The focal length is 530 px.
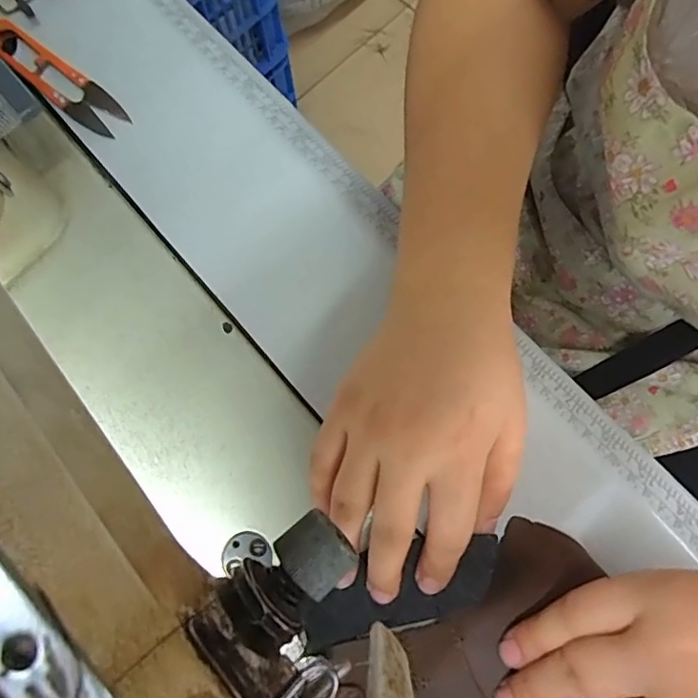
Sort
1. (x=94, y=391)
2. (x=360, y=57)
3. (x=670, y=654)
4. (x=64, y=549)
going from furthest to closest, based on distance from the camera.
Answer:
(x=360, y=57), (x=94, y=391), (x=670, y=654), (x=64, y=549)

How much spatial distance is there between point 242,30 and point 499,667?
0.797 metres

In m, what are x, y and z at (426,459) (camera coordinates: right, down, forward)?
(0.033, 0.047, 0.228)

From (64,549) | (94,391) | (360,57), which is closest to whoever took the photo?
(64,549)

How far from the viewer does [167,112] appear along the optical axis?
322 millimetres

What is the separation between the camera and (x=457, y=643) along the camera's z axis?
254 millimetres

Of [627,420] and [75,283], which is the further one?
[627,420]

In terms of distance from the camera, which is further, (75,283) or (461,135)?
(75,283)

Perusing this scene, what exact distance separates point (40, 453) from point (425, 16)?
0.292 meters

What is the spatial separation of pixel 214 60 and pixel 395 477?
0.288 meters

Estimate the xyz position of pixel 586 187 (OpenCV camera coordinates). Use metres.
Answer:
(0.177, -0.121, 0.398)

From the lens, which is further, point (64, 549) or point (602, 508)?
point (602, 508)

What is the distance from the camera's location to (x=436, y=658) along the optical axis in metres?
0.253

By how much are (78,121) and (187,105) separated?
0.225ft

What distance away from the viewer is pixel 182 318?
0.300 m

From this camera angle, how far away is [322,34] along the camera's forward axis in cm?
112.5

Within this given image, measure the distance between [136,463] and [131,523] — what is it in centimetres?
15.9

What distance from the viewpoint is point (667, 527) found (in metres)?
0.275

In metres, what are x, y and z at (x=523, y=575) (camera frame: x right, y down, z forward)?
(0.082, 0.106, 0.254)

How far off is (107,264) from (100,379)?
0.069 metres

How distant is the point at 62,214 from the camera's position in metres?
0.313

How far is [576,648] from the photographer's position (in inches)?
8.44

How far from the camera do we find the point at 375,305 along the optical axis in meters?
0.295
